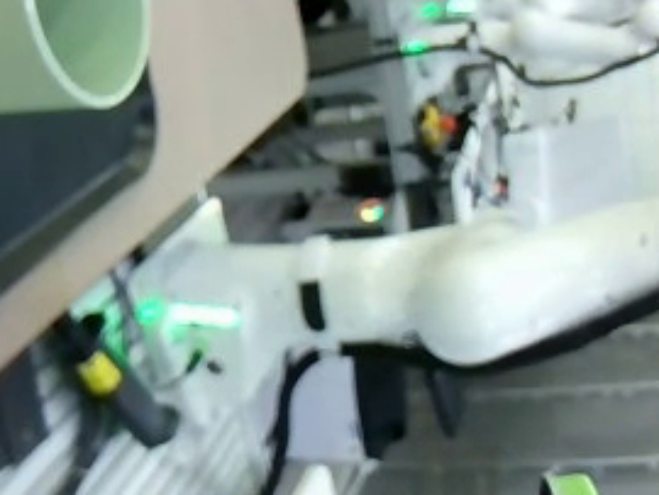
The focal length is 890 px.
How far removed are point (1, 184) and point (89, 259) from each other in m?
0.104

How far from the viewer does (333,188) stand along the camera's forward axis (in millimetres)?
2747

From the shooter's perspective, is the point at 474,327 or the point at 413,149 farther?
the point at 413,149

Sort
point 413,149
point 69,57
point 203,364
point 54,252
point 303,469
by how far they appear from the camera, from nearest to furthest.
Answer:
point 69,57 → point 54,252 → point 203,364 → point 303,469 → point 413,149

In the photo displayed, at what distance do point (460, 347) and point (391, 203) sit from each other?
1.879 meters

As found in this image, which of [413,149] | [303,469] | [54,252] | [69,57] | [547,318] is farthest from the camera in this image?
[413,149]

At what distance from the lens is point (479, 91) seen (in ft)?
8.730

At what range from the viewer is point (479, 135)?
2.610 m

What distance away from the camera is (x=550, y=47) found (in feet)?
7.028

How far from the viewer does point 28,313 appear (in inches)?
20.38

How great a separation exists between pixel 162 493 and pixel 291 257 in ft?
0.991

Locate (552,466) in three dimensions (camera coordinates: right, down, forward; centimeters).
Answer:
(110.3, 107.5, 417.8)

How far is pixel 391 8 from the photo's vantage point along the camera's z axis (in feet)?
7.202

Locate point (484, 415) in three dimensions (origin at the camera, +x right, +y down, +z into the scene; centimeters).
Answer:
(82.5, 88.8, 459.0)

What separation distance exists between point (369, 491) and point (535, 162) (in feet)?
7.783

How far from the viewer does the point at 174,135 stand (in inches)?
28.10

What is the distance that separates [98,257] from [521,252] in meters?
0.410

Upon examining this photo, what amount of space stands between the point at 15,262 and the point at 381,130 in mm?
2109

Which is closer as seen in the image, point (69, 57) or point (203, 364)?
point (69, 57)

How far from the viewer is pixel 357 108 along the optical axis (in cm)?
259.6

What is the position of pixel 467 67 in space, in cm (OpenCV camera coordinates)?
(39.3, -50.1, 243.9)

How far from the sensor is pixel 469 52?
7.645 ft

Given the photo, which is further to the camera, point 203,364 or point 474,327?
point 203,364
